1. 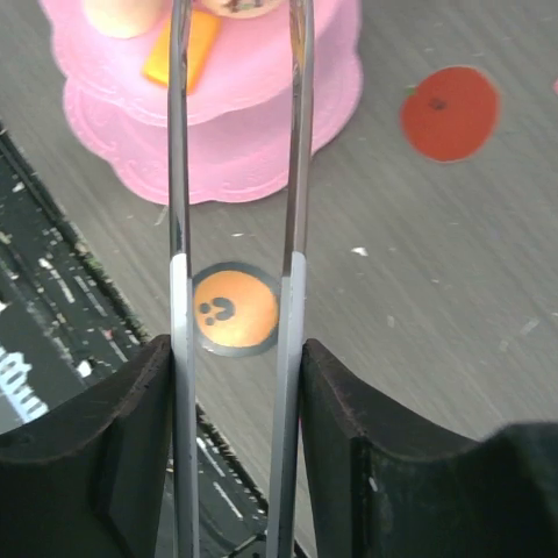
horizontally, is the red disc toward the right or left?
right
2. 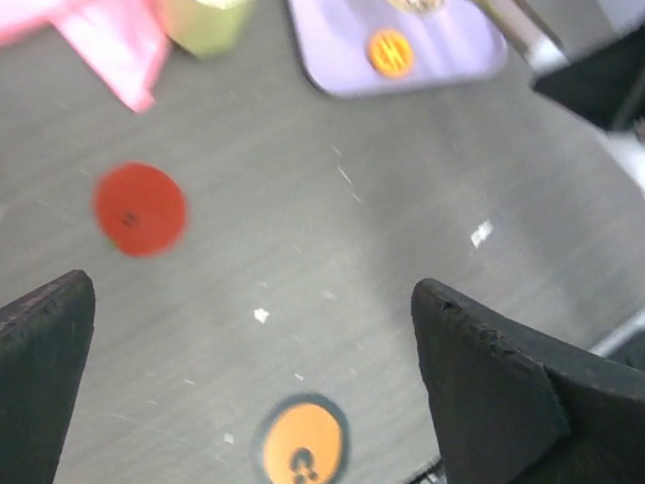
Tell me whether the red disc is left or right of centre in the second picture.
left
